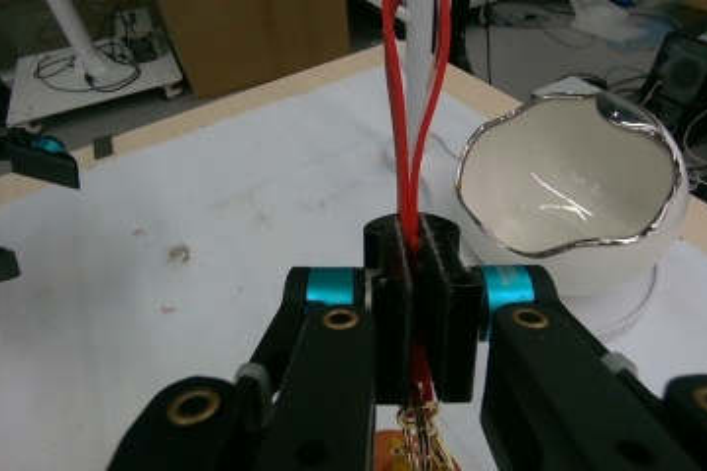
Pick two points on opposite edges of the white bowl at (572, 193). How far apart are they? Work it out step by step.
Actual size ≈ 13.0 cm
Opposite edges: (468, 145), (677, 231)
Apparent size = √((677 - 468)² + (231 - 145)²) = 226 px
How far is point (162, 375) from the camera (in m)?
0.279
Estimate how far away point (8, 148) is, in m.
0.272
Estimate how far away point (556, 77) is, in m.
1.783
